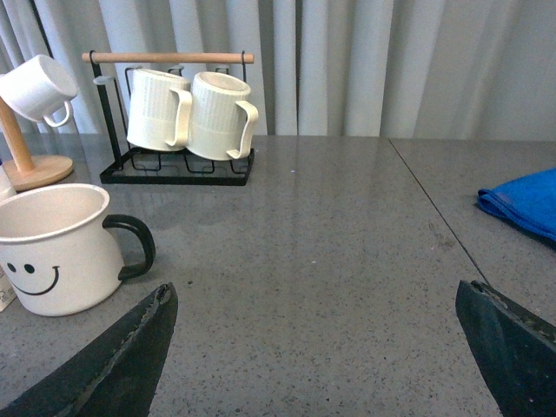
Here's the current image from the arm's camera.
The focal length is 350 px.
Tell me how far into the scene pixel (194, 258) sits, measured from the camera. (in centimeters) 37.4 cm
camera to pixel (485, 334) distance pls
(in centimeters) 8.7 cm
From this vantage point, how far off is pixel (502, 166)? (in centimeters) 60.3 cm
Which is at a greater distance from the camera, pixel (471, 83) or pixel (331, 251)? pixel (471, 83)
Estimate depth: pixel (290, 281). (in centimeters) 34.1 cm
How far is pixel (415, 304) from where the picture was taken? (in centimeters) 31.3 cm
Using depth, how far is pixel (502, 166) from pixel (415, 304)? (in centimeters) 42.9 cm
